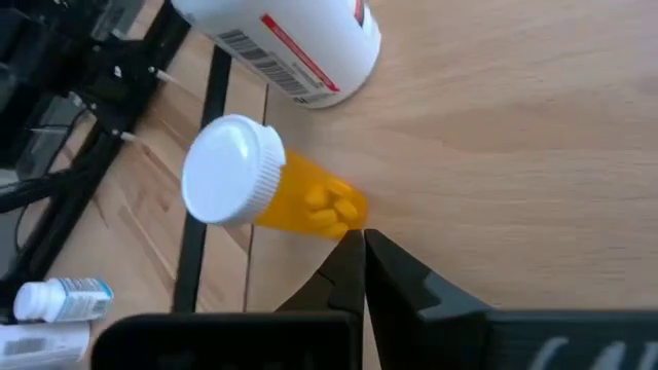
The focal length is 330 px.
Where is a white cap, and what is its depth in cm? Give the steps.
Position in the image: (233, 163)
Opposite edges: (213, 222), (251, 119)
Apparent size = √((251 − 213)² + (222 − 119)²) = 110 px
Actual size ≈ 2.7 cm
Depth = focal length × actual size / apparent size = 330 × 2.7 / 110 = 8.1 cm
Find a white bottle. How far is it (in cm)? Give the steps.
Position in the image: (60, 299)
Opposite edges: (63, 279), (63, 321)
Apparent size = 321 − 279 = 42 px
Actual size ≈ 4.9 cm
Depth = focal length × actual size / apparent size = 330 × 4.9 / 42 = 38.5 cm
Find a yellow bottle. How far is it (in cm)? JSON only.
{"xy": [252, 183], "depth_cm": 8.1}
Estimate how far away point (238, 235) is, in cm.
35.5
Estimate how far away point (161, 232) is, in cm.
42.2
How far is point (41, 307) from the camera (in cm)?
37.7
